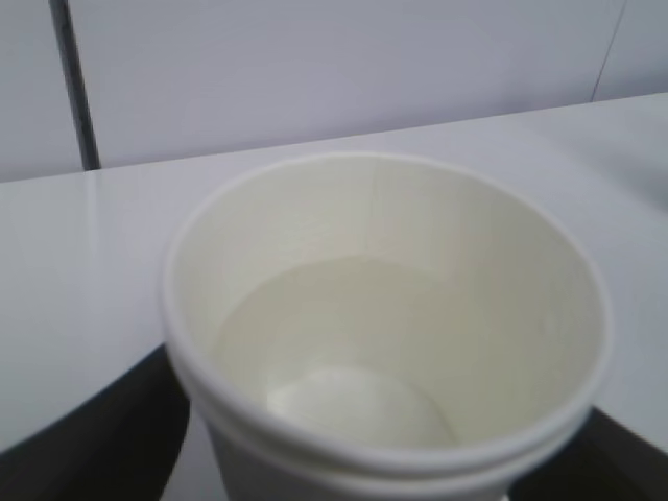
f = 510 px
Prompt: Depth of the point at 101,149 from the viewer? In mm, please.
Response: 278

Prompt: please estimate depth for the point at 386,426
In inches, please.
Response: 5.6

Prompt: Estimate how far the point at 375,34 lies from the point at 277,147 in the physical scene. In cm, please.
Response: 9.1

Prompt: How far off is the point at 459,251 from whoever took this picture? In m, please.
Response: 0.117

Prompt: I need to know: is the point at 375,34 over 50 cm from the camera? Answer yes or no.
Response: no

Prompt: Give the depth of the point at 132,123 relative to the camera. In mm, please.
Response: 277

